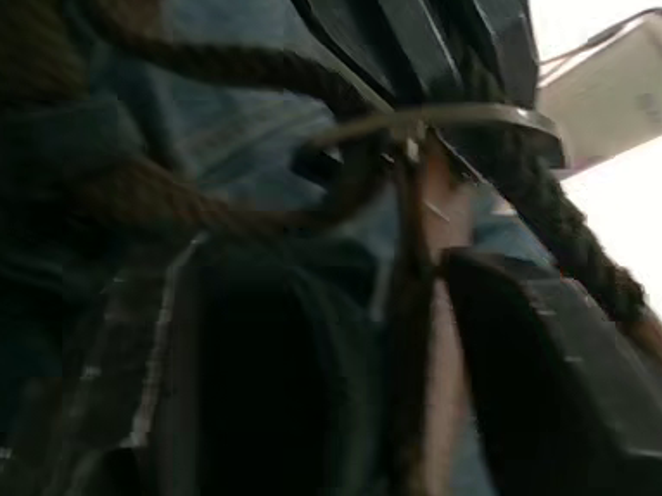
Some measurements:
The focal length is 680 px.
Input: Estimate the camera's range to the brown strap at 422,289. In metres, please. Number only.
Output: 0.102
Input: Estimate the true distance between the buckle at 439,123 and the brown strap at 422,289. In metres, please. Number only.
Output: 0.026
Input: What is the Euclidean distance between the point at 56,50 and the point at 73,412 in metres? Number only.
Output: 0.076
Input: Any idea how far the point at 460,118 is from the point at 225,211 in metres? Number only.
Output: 0.041
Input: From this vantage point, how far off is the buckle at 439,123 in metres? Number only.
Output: 0.107
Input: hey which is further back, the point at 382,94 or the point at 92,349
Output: point at 382,94
